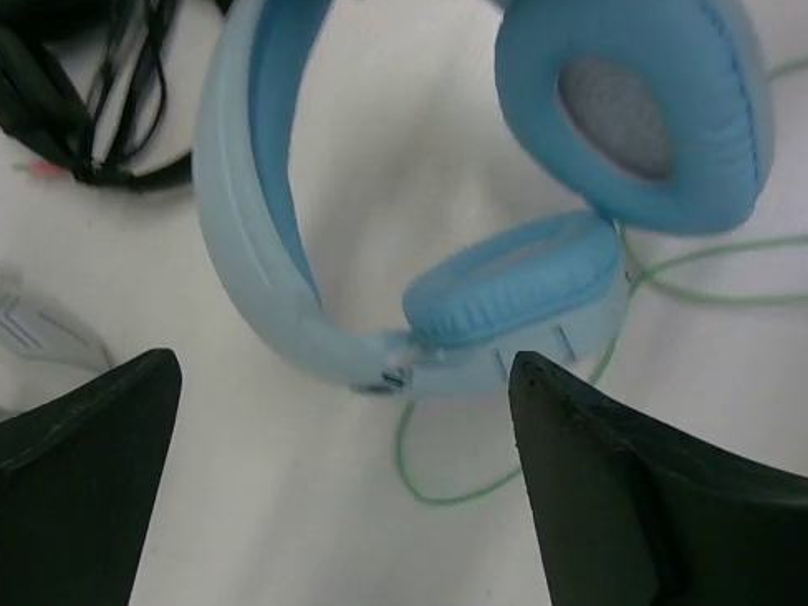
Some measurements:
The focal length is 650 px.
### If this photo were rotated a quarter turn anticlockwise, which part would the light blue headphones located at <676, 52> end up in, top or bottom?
Top

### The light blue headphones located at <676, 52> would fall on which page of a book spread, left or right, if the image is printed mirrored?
Left

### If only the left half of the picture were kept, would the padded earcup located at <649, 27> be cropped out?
Yes

